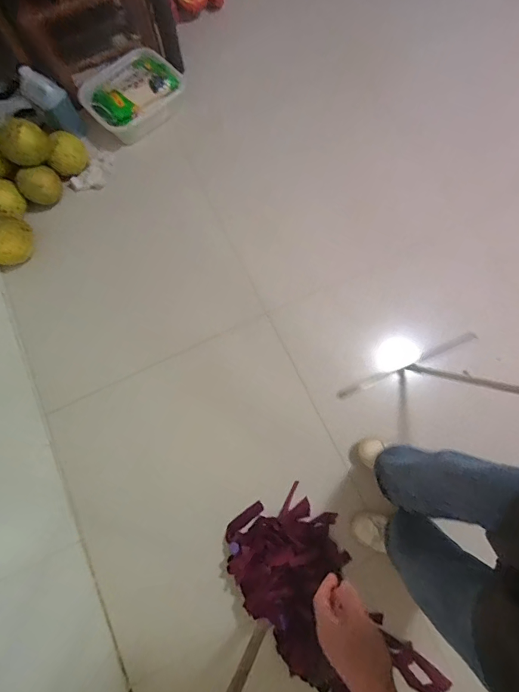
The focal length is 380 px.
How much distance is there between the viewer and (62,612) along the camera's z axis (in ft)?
3.217

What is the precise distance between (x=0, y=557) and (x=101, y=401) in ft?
1.493

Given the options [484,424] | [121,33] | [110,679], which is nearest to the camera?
[110,679]

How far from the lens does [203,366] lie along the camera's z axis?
122.4 centimetres

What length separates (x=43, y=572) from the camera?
100.6 centimetres

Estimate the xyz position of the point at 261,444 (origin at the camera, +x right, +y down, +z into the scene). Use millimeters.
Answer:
(7, 310, 1205)

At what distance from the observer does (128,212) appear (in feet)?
4.873

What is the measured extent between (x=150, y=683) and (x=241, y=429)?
71.5 centimetres

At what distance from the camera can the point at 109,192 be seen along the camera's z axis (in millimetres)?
1438

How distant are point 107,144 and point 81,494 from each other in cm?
119.1

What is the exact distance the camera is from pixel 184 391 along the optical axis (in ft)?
4.016

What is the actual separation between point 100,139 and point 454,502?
1.531m

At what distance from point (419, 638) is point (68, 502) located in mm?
1045

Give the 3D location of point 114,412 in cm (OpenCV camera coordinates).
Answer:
(-45.3, 20.8, 120.0)

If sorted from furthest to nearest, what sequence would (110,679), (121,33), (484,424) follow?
1. (121,33)
2. (484,424)
3. (110,679)

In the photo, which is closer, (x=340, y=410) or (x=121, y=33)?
(x=340, y=410)

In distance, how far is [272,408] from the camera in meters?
1.208

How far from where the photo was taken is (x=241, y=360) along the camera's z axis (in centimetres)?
122.9

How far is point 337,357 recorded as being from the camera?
4.279 ft

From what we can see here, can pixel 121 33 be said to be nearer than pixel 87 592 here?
No

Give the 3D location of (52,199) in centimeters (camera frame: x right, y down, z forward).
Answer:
(-74.3, -52.5, 137.5)

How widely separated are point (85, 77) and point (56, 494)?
142.2 cm
